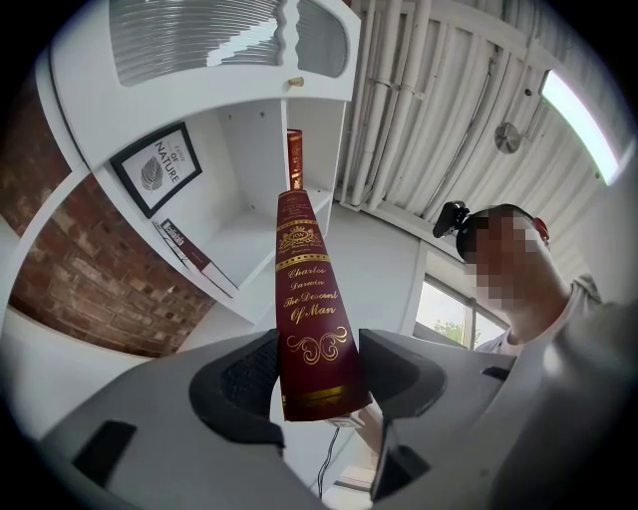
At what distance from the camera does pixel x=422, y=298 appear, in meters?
~1.425 m
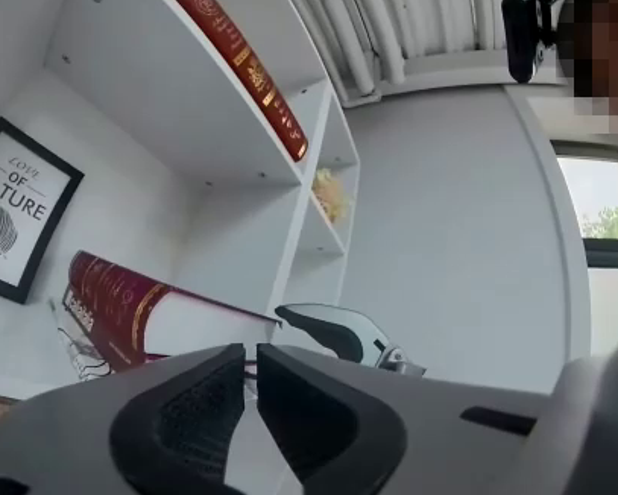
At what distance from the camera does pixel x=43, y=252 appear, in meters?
~0.160 m
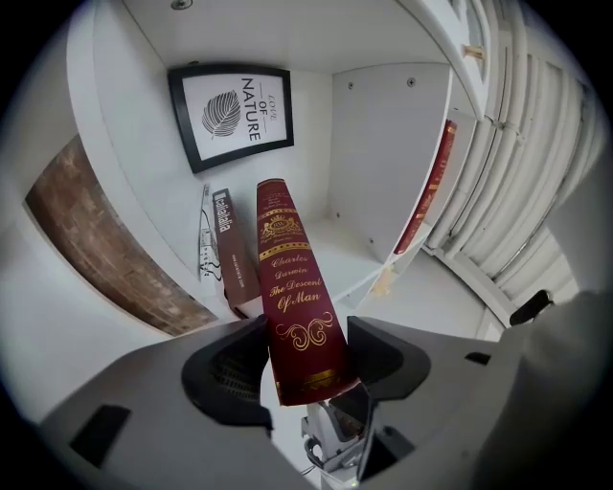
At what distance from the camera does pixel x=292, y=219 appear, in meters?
~0.125 m
